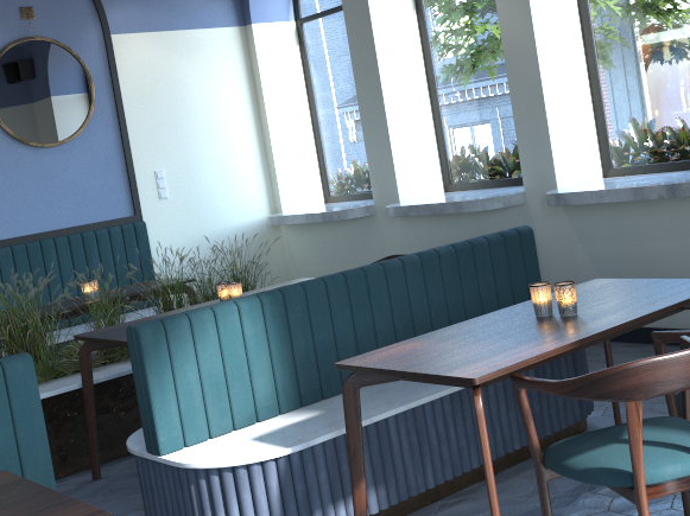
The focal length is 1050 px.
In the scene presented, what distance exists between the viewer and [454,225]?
7635 millimetres

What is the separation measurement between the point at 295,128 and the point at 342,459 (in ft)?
19.0

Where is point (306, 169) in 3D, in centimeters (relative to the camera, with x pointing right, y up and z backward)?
(-34, 81, -951)

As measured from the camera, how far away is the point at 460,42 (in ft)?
25.9

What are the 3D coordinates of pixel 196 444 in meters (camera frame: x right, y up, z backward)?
(-0.57, -0.71, -4.11)

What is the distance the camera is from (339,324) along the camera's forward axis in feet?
14.8

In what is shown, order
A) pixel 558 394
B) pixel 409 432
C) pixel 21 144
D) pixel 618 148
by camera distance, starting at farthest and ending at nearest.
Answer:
pixel 21 144
pixel 618 148
pixel 409 432
pixel 558 394

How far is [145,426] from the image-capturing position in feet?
13.3

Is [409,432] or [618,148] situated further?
[618,148]

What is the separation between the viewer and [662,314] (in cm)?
392

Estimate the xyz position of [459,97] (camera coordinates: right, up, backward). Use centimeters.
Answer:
(88, 123, -804)

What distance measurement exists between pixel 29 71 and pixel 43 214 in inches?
43.1

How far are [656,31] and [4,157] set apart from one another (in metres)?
4.79

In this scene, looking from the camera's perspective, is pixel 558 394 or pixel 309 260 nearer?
pixel 558 394

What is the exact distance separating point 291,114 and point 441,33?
6.18 ft

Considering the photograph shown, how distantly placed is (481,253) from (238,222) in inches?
175

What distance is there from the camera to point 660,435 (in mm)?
3165

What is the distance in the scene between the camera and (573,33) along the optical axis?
22.7ft

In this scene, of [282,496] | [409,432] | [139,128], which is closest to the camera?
[282,496]

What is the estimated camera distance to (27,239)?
26.4 ft

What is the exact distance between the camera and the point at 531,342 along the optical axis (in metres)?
3.48

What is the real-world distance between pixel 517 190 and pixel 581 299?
3219 mm

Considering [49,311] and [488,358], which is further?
[49,311]
